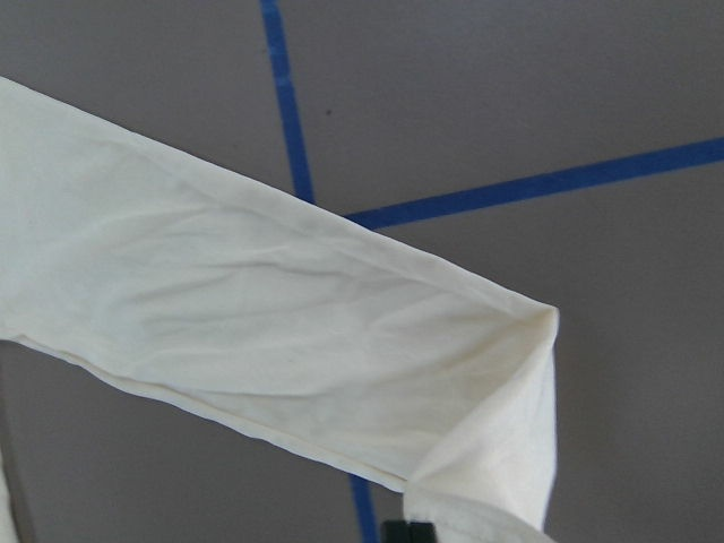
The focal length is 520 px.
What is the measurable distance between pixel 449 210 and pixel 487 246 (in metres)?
0.03

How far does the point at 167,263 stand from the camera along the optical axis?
11.48 inches

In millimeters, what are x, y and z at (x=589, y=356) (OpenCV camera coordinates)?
(106, 41, 244)

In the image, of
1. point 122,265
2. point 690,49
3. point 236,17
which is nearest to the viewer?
point 690,49

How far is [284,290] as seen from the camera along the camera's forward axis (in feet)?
0.90

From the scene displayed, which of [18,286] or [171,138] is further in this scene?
[18,286]

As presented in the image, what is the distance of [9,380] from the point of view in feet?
1.06

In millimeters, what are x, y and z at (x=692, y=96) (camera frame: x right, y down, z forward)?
(144, -76, 227)

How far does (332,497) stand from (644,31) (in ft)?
0.89

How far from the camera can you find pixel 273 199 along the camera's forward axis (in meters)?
0.28

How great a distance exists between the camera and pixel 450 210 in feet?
0.84

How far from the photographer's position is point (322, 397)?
0.886 ft

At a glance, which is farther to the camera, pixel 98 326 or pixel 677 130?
pixel 98 326

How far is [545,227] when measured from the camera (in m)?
0.24

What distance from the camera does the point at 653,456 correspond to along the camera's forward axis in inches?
9.45

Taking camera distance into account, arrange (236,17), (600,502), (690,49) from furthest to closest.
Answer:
(236,17), (600,502), (690,49)

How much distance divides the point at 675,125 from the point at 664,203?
3.4 centimetres

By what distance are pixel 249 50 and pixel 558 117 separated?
6.29 inches

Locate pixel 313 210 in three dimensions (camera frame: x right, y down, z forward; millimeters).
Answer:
(-25, -30, 267)

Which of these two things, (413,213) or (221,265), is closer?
(413,213)

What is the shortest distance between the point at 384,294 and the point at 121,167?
168 millimetres

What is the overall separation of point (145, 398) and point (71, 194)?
12.7 centimetres

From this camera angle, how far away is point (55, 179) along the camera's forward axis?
1.010ft
